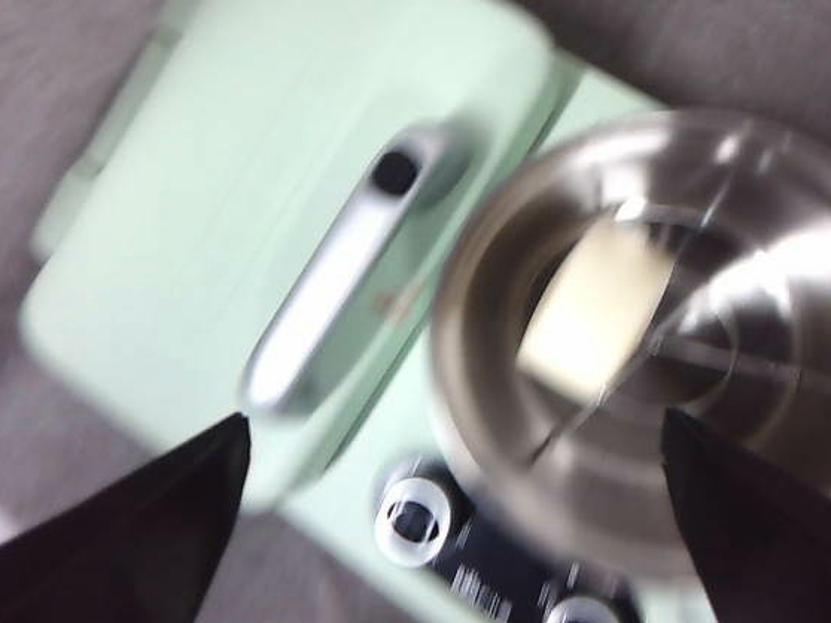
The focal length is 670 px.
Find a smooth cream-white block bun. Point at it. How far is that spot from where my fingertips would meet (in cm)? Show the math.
Where the fingertips would meet: pixel (461, 433), depth ≈ 12.3 cm
Smooth cream-white block bun: pixel (594, 306), depth ≈ 23.1 cm
Forward = object depth − fingertip depth = 23.1 − 12.3 = 10.8 cm
Right of the fingertips ≈ 4.7 cm
Down from the fingertips ≈ -1.8 cm
Straight-line distance = √(forward² + right² + down²) = √(10.8² + 4.7² + (-1.8)²) = 11.9 cm
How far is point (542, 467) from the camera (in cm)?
23.4
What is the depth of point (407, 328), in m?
0.300
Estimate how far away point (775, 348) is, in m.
0.240
